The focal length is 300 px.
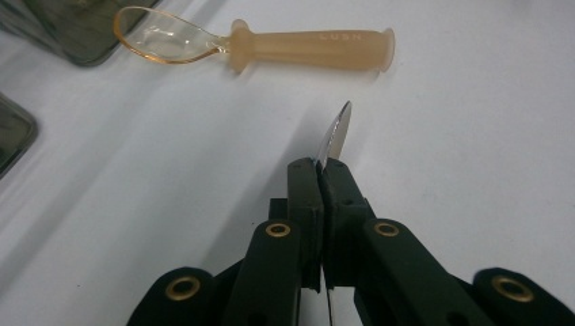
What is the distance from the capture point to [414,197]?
0.132 metres

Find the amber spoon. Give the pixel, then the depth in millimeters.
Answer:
(258,44), 141 millimeters

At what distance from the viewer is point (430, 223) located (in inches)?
5.04

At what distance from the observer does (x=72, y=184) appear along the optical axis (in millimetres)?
120

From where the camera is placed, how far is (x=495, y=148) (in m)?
0.145

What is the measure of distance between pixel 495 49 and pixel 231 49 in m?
0.151

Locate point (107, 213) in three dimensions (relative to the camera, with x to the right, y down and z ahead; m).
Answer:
(-0.072, 0.020, 0.117)

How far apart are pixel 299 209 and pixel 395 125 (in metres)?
0.089

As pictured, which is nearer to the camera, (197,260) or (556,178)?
(197,260)

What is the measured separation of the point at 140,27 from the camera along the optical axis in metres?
0.150

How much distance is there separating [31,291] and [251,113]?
4.23 inches

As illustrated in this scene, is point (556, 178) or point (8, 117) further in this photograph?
point (556, 178)

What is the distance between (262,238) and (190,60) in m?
0.111

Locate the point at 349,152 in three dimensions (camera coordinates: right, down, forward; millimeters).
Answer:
(28, -5, 136)

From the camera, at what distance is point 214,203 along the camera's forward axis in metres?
0.122

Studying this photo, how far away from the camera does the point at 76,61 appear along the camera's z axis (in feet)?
0.446

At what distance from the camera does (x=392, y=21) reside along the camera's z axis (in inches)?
6.71

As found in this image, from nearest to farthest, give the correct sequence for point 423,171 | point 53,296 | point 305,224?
point 305,224 → point 53,296 → point 423,171
